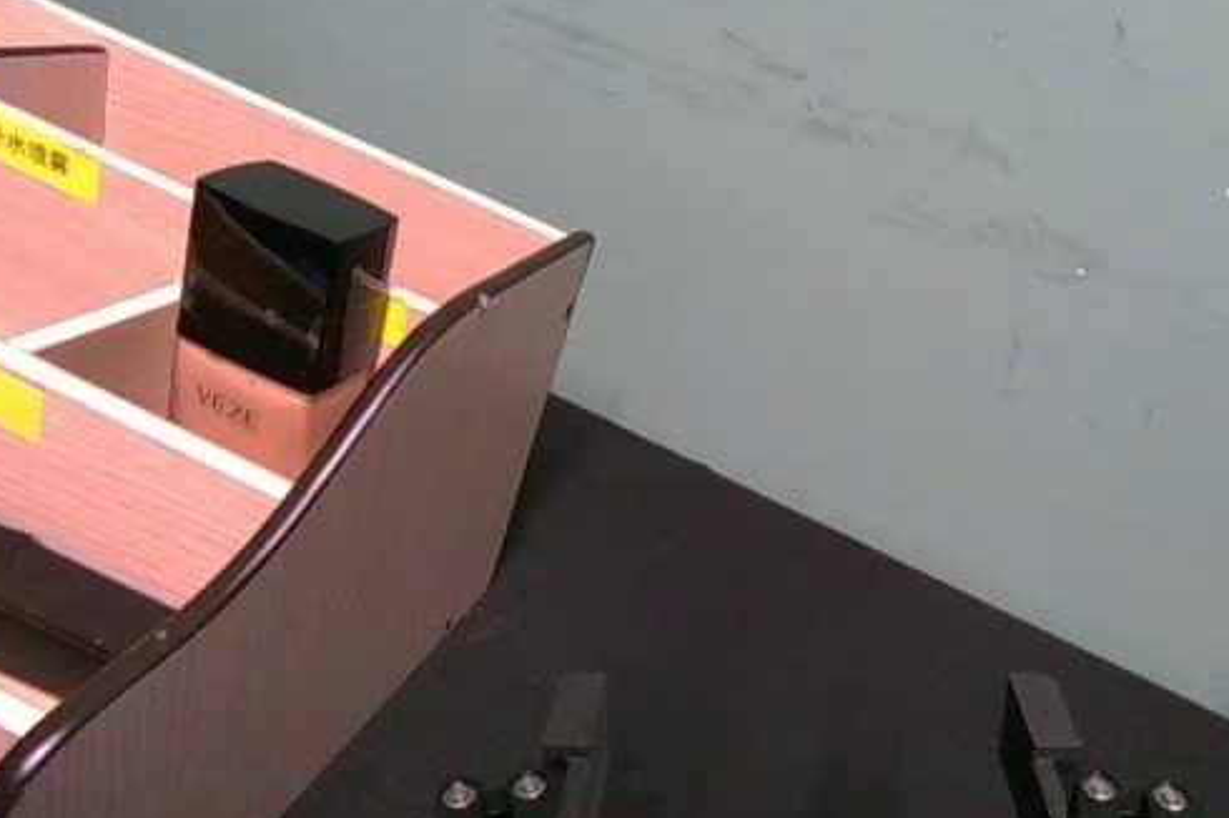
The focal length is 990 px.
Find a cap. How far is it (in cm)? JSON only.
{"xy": [284, 282], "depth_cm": 21.7}
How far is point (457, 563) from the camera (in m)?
0.30
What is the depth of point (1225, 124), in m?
0.38
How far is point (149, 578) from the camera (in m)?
0.21
